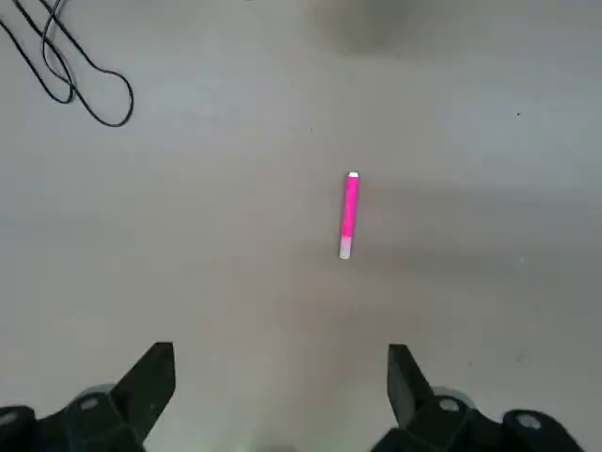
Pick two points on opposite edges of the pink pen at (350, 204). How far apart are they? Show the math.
Real size ≈ 13.2 cm
Edge pixels: (345, 258), (353, 172)
Size in pixels = sqrt((353 - 345)^2 + (258 - 172)^2) = 86 px
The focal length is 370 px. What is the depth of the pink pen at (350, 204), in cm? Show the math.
Depth = focal length * real size / size in pixels = 370 * 13.2 / 86 = 56.8 cm
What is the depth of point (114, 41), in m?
0.511
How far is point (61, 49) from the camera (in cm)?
51.5
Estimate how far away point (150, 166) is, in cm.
55.1
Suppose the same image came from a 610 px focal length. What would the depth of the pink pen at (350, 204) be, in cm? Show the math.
Depth = focal length * real size / size in pixels = 610 * 13.2 / 86 = 93.6 cm
